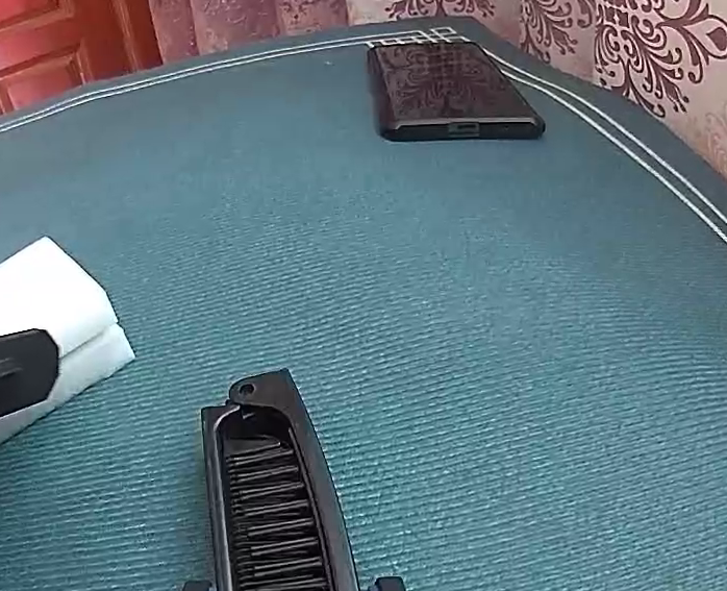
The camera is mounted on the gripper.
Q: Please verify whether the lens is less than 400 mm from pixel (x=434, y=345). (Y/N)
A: Y.
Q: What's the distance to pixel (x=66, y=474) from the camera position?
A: About 150 mm.
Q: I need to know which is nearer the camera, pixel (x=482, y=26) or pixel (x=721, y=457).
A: Pixel (x=721, y=457).
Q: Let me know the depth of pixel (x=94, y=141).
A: About 347 mm.
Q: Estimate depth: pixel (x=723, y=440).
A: About 148 mm.
